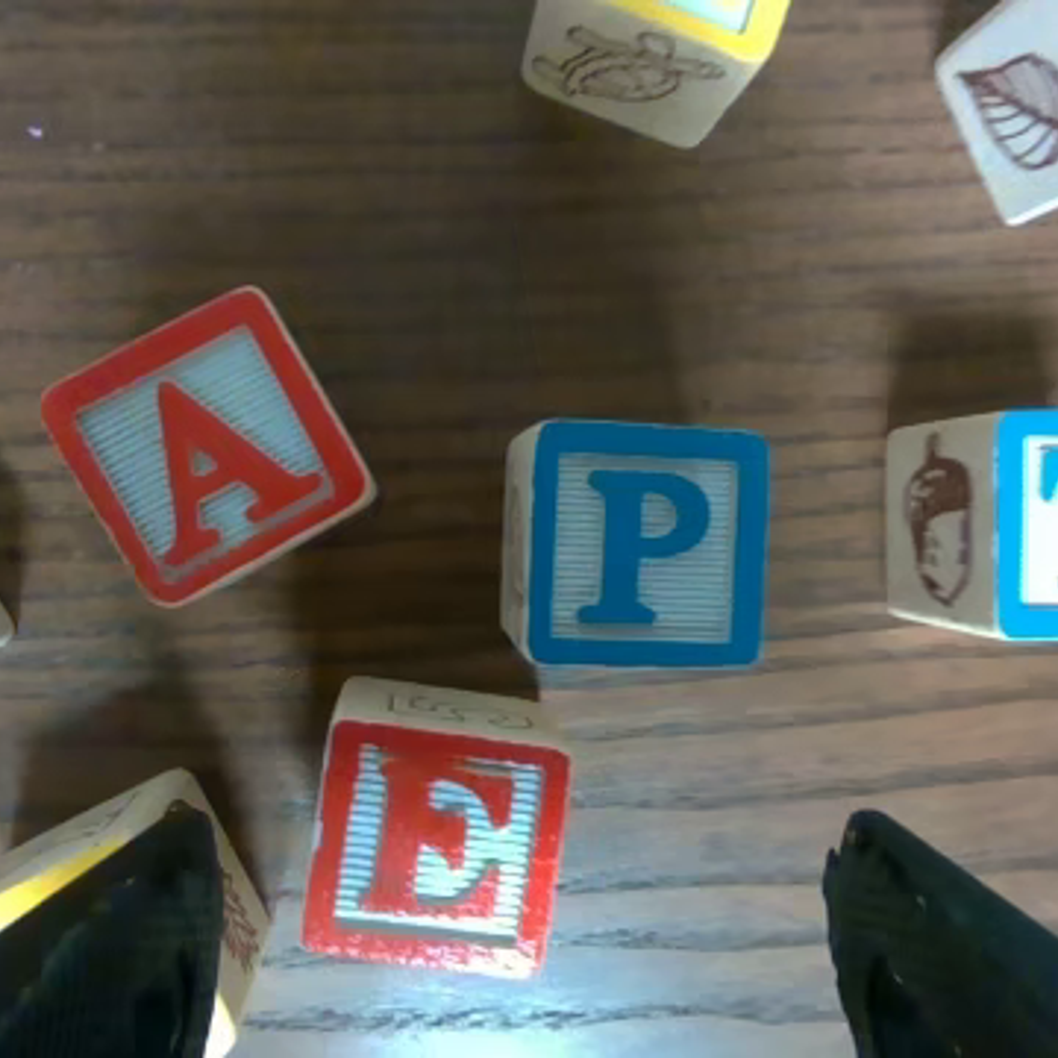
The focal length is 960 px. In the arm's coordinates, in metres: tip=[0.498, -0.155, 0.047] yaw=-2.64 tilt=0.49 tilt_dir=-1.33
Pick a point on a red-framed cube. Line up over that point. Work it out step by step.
Red-framed cube: pixel (442, 809)
Going straight down, the gripper lands at: (487, 811)
Error right in the picture ≈ -0.005 m
Error up in the picture ≈ 0.001 m
Picture right, in the arm's axes = (cos(yaw), sin(yaw)) = (cos(-2.64), sin(-2.64)) = (-0.877, -0.481)
Picture up, in the arm's axes = (-sin(yaw), cos(yaw)) = (0.481, -0.877)
Move = error right × picture right + error up × picture up = -0.005 × (-0.877, -0.481) + 0.001 × (0.481, -0.877) = (0.005, 0.002) m
Target = tip + move = (0.498, -0.155) + (0.005, 0.002) = (0.503, -0.153) m
Length of the move = √(0.005² + 0.002²) = 0.005 m
Lined up before moving (within 0.02 m)? 0.005 < 0.02, so yes
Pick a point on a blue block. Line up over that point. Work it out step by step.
Blue block: pixel (645, 512)
Going straight down, the gripper lands at: (487, 811)
Error right in the picture ≈ 0.019 m
Error up in the picture ≈ 0.037 m
Picture right, in the arm's axes = (cos(yaw), sin(yaw)) = (cos(-2.64), sin(-2.64)) = (-0.877, -0.481)
Picture up, in the arm's axes = (-sin(yaw), cos(yaw)) = (0.481, -0.877)
Move = error right × picture right + error up × picture up = 0.019 × (-0.877, -0.481) + 0.037 × (0.481, -0.877) = (0.001, -0.042) m
Target = tip + move = (0.498, -0.155) + (0.001, -0.042) = (0.499, -0.197) m
Length of the move = √(0.001² + (-0.042)²) = 0.042 m
Lined up before moving (within 0.02 m)? 0.042 ≥ 0.02, so no
